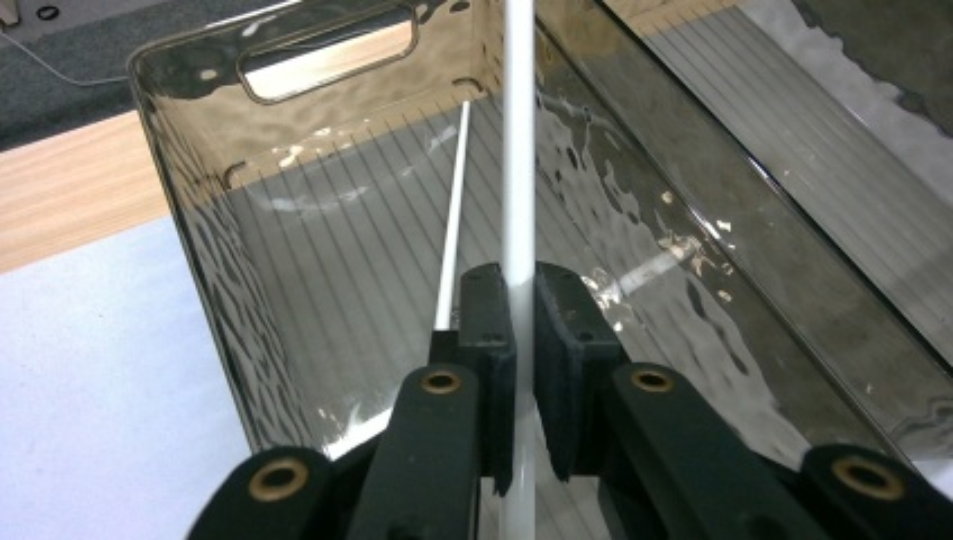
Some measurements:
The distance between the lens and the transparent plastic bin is two hundred fifty-six millimetres.
